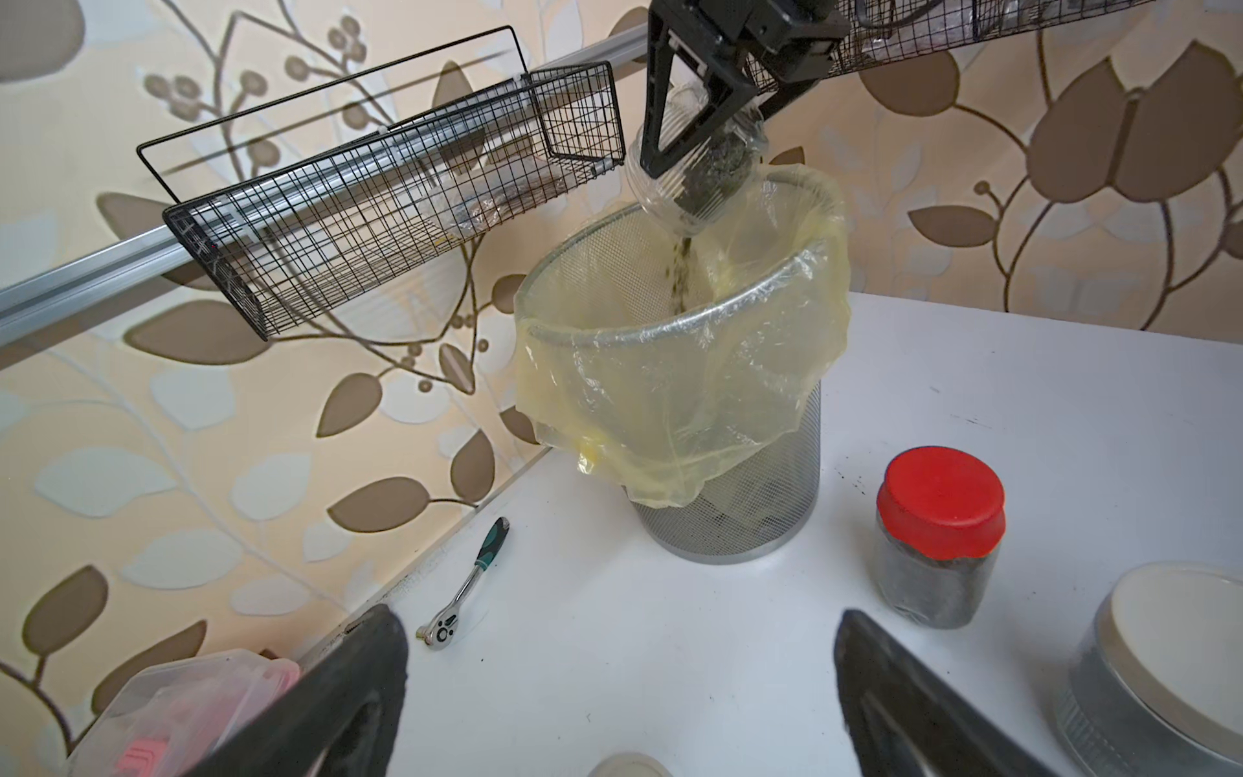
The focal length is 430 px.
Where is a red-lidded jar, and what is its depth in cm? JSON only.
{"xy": [942, 497], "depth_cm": 27.9}
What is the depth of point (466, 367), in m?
0.58
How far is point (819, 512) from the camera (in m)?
0.44
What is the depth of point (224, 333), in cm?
42.9
